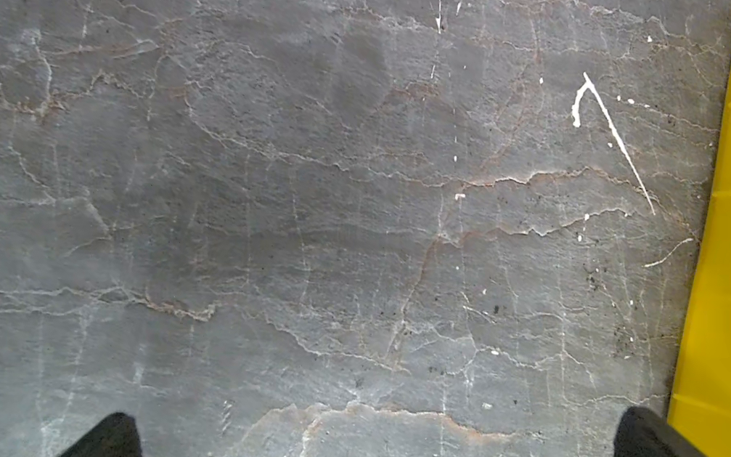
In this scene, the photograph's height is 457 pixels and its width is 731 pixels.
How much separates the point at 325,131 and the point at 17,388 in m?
0.12

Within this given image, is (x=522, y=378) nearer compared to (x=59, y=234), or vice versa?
(x=59, y=234)

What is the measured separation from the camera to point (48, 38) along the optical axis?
159 mm

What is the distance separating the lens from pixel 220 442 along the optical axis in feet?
0.56

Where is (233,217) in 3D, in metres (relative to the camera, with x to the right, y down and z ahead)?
(-0.046, -0.004, 0.173)

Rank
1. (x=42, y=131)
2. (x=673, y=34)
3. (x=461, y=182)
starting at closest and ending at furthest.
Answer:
(x=42, y=131) < (x=461, y=182) < (x=673, y=34)

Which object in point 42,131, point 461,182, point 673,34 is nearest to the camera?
point 42,131

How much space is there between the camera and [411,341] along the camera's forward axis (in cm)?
18.9

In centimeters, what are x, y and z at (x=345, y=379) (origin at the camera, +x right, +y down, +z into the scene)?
(-0.7, 5.0, 18.2)

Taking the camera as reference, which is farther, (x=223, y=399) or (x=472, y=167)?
(x=472, y=167)

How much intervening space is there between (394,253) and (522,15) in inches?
4.60

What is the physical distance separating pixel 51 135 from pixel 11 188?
0.063 ft

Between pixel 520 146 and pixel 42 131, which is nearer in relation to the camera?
pixel 42 131

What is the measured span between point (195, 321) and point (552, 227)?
0.480ft

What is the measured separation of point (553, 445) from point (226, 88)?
0.18 m

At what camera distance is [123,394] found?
6.39 inches

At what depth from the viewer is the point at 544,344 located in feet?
0.68

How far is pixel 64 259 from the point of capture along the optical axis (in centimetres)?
15.9

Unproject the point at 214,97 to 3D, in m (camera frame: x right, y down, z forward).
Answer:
(-0.054, -0.044, 0.172)

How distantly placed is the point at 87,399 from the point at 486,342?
0.459ft

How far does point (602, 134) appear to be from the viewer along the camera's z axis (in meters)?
0.22

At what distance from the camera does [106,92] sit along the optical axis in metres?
0.16

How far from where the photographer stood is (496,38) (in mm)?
206
